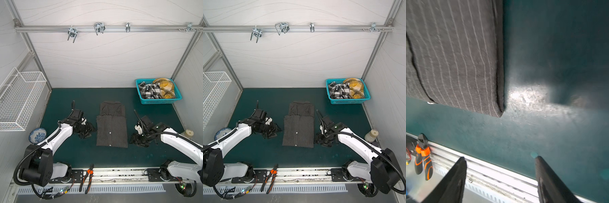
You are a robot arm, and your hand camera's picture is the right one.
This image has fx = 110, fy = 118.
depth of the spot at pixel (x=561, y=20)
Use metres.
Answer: 0.104 metres
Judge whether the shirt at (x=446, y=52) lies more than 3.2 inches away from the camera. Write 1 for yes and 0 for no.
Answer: 1
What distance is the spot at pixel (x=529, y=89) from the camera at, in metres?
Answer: 0.140 metres
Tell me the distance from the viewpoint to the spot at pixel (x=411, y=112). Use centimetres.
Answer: 26.5 centimetres
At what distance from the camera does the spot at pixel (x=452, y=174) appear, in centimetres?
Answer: 7.1 centimetres
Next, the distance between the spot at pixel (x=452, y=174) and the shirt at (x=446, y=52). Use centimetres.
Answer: 10.8 centimetres
